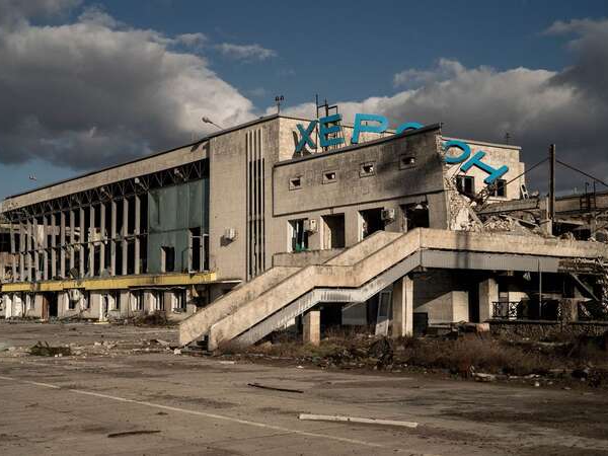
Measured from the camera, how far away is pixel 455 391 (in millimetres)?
15278

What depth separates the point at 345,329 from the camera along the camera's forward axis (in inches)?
1216

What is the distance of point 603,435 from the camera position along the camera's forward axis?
10.2m

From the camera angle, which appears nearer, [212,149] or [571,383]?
[571,383]

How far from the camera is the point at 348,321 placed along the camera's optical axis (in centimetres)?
3301

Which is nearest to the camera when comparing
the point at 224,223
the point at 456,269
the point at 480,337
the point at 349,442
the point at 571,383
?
the point at 349,442

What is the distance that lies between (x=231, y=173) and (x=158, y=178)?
34.0 ft

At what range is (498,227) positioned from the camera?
1374 inches

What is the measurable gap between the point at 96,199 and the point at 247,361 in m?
46.8

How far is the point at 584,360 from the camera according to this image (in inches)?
747

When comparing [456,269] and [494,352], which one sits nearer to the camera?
[494,352]

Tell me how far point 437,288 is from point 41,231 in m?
54.1

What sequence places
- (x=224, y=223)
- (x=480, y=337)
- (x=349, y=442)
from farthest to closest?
1. (x=224, y=223)
2. (x=480, y=337)
3. (x=349, y=442)

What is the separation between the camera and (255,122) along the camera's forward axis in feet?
150

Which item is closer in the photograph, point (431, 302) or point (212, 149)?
point (431, 302)

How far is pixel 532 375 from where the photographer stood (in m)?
17.6

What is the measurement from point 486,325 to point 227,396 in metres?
15.5

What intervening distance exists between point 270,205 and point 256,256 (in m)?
3.18

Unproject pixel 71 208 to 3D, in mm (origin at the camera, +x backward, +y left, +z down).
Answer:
(-69512, 20802, -1769)

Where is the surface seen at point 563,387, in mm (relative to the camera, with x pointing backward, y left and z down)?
(-16023, -5252, 3227)

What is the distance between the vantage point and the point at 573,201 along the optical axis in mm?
43322

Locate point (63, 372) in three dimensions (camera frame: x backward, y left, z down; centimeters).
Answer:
(-1914, 593, 356)

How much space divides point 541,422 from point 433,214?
2350cm
